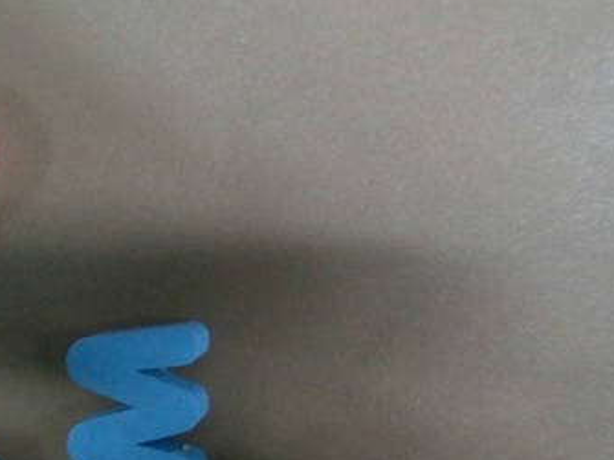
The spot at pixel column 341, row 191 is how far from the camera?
Maybe 0.157m.
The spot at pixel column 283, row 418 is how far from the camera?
Maybe 0.161m.
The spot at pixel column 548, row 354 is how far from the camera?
Maybe 0.148m.
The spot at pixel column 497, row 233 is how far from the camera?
Maybe 0.150m.
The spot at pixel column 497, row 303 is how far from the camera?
Maybe 0.150m.
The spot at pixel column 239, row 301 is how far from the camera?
Maybe 0.163m.
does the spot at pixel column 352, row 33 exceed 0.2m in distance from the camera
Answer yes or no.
no
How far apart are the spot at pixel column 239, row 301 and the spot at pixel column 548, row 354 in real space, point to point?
I'd say 0.070m.
